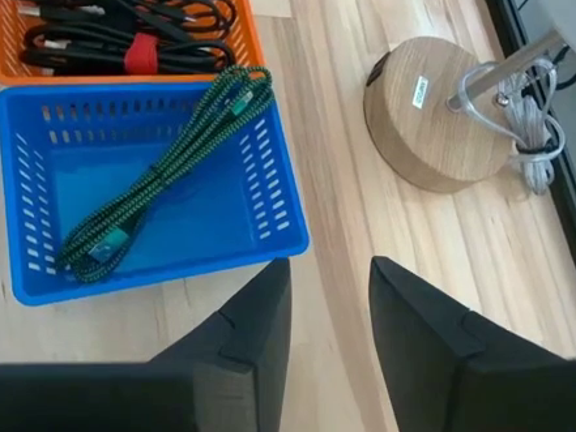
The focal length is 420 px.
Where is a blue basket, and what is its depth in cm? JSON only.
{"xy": [76, 171], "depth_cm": 27.0}
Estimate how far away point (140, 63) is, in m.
0.261
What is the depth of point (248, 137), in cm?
29.1
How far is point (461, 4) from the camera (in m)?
0.465
